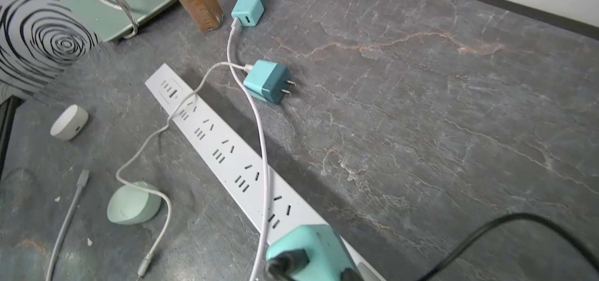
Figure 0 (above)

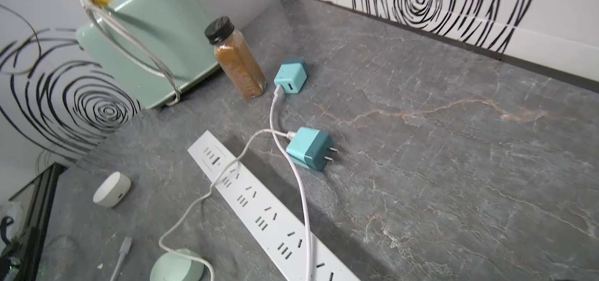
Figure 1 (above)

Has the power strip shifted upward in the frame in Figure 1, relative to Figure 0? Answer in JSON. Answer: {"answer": "no"}
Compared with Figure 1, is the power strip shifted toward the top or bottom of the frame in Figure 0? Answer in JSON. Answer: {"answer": "top"}
